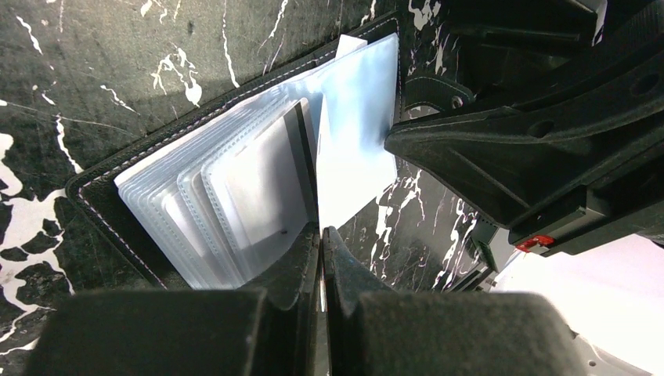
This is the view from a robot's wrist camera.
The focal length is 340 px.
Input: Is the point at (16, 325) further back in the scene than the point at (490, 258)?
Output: Nope
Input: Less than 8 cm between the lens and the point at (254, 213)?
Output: Nope
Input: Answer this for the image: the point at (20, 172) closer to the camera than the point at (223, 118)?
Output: Yep
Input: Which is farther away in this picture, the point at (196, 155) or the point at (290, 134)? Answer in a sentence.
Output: Looking at the point at (196, 155) and the point at (290, 134), the one further back is the point at (290, 134).
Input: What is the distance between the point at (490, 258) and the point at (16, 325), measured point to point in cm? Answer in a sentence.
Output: Measured point to point, the point at (490, 258) and the point at (16, 325) are 48.7 cm apart.
